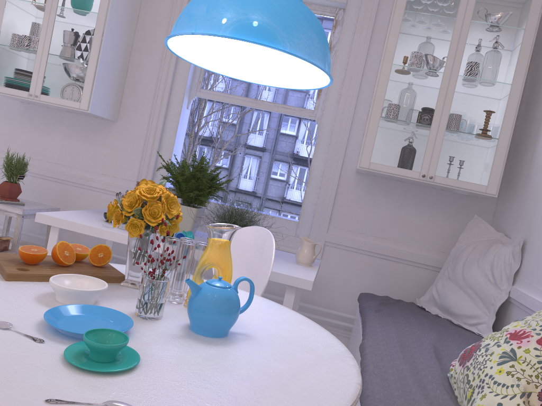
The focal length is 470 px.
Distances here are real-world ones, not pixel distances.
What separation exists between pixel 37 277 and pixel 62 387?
0.62 metres

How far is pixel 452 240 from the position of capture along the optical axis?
3144 mm

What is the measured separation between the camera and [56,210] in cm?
335

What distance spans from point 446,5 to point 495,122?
746 mm

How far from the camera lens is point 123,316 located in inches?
45.4

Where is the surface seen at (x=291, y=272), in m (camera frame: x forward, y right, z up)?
(2.37, 0.10, -0.35)

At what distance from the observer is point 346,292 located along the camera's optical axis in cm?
326

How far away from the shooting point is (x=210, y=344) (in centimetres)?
114

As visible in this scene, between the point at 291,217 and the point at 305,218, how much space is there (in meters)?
3.34

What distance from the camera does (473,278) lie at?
265 cm

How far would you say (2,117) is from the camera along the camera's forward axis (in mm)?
3652

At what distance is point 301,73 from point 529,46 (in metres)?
1.70

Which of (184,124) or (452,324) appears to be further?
(184,124)

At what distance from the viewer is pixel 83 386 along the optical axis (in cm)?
82

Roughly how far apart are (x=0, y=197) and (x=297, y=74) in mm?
2340

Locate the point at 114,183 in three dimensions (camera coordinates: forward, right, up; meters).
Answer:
(3.50, -1.17, 0.14)

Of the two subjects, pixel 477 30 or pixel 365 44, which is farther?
pixel 365 44

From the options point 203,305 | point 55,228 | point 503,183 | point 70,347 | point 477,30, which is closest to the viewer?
point 70,347

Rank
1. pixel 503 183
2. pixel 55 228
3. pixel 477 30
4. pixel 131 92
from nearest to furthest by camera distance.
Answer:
pixel 55 228
pixel 477 30
pixel 503 183
pixel 131 92

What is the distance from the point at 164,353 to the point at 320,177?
2.40m

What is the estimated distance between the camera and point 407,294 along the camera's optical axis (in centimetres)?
319

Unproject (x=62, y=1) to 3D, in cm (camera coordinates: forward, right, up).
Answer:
(313, -139, 134)

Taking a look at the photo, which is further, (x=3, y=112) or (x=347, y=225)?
(x=3, y=112)
